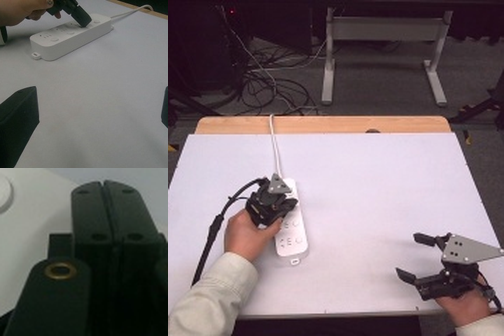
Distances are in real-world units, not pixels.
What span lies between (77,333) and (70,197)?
0.192ft

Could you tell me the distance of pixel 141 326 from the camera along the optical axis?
0.088m

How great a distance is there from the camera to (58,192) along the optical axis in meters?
0.118

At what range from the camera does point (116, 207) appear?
0.095m

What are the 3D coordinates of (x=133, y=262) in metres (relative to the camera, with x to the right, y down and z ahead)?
(0.011, 0.002, 0.082)

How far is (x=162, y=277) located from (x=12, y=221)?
5.8 centimetres

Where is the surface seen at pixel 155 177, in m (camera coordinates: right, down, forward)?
(0.029, -0.031, 0.152)

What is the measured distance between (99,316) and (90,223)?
0.073ft

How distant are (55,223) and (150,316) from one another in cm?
4.6

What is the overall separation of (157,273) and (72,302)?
20mm

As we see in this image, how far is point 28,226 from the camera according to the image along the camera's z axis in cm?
11.5

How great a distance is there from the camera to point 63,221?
115 mm

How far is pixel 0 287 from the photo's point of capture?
0.358ft

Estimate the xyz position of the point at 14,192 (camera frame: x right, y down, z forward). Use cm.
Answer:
(-2.3, -1.9, 11.9)

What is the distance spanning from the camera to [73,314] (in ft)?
0.210

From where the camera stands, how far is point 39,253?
112mm

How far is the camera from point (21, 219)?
0.116 m

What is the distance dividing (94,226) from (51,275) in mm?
19
